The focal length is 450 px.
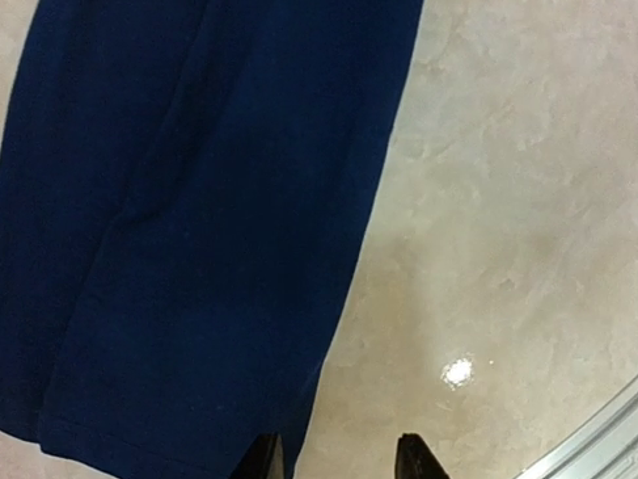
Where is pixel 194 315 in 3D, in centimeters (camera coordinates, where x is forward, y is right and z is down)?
(19.9, -5.8, 3.5)

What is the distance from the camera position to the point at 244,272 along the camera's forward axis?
19.7 centimetres

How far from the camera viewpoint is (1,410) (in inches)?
7.94

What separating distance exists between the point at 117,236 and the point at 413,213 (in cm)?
13.8

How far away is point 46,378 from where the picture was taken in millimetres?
206

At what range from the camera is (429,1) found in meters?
0.186

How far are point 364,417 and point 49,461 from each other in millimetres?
191

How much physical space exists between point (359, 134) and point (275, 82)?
4.4cm

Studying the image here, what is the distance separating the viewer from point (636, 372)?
20.2 cm

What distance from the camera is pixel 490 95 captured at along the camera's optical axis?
0.190 metres

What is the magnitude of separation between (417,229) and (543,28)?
0.122 metres

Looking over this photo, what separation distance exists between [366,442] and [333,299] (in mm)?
77

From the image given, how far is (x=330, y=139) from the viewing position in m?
0.191

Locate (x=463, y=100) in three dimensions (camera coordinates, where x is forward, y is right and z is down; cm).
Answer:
(19.1, 6.6, -6.4)

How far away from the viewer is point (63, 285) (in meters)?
0.201

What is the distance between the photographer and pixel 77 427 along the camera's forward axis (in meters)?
0.201

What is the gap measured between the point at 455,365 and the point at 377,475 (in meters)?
0.072

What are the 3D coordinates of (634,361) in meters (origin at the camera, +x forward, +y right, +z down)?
(0.202, 0.177, 0.071)
